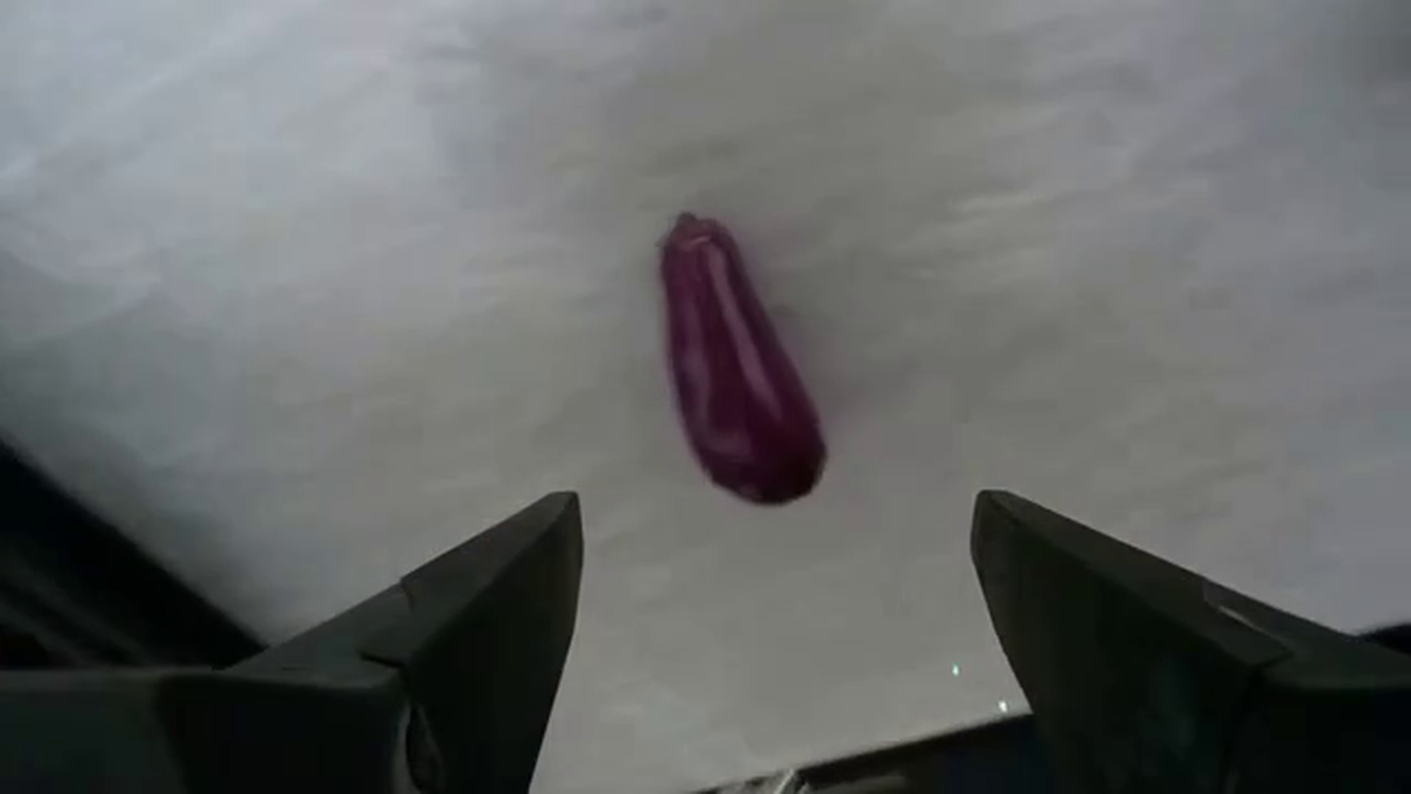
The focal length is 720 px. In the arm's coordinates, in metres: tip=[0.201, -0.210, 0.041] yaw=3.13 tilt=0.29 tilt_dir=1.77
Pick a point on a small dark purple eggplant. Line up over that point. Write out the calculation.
Small dark purple eggplant: at (739, 387)
Going straight down, the gripper lands at: (760, 430)
Error right in the picture ≈ -0.004 m
Error up in the picture ≈ 0.007 m
Picture right, in the arm's axes = (cos(yaw), sin(yaw)) = (cos(3.13), sin(3.13)) = (-1.000, 0.012)
Picture up, in the arm's axes = (-sin(yaw), cos(yaw)) = (-0.012, -1.000)
Move = error right * picture right + error up * picture up = -0.004 * (-1.000, 0.012) + 0.007 * (-0.012, -1.000) = (0.004, -0.007) m
Goal = tip + move = (0.201, -0.210) + (0.004, -0.007) = (0.205, -0.217) m
Distance to move = sqrt(0.004^2 + (-0.007)^2) = 0.008 m
Already lined up (within 0.02 m)? 0.008 < 0.02, so yes
